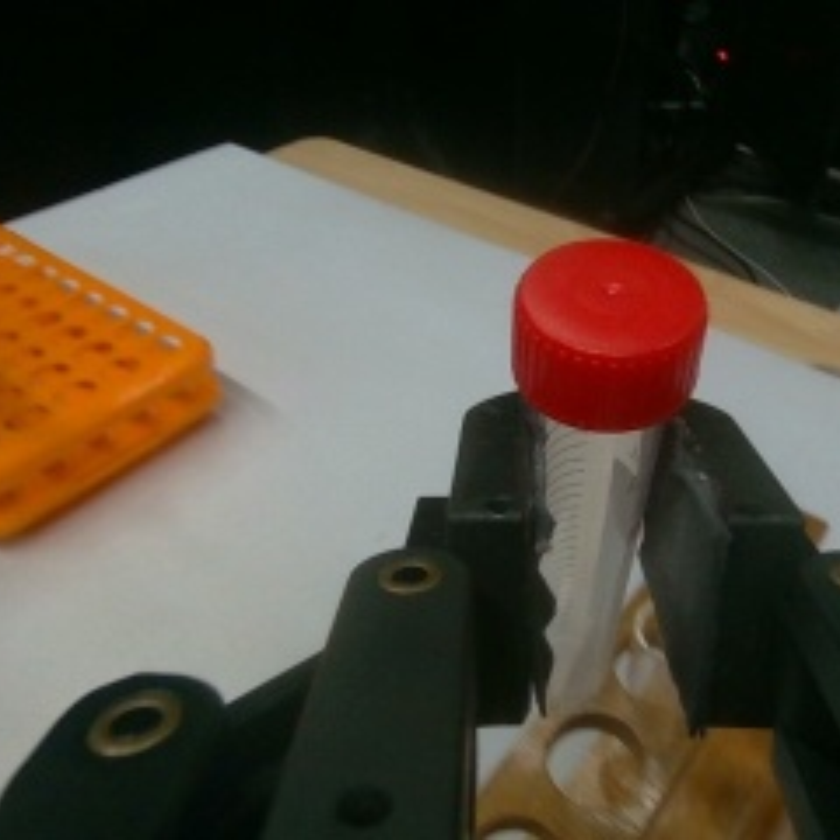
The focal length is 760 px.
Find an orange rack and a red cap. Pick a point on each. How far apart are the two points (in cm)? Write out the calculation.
Orange rack: pixel (82, 376), depth ~ 34.7 cm
Red cap: pixel (607, 306), depth ~ 7.2 cm
Offset across the image ~ 20.8 cm
Depth offset = 34.7 - 7.2 = 27.5 cm
Straight-line distance = sqrt(offset across the image**2 + depth offset**2) = sqrt(20.8**2 + 27.5**2) = 34.5 cm
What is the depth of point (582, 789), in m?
0.170
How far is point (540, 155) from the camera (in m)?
1.646
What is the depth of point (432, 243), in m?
0.540
